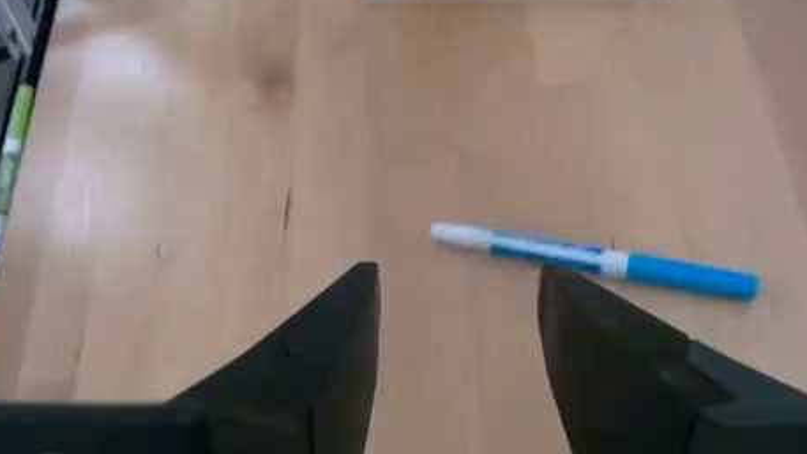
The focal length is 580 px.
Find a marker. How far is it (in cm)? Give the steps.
Location: (643, 269)
Endpoints: (430, 232), (756, 288)
Size in the image = √((756 − 430)² + (288 − 232)²) = 331 px
Actual size ≈ 13.6 cm
Depth = focal length × actual size ÷ size in the image = 580 × 13.6 ÷ 331 = 23.8 cm
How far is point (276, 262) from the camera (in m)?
0.308
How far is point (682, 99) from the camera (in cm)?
26.3
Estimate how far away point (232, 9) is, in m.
0.395
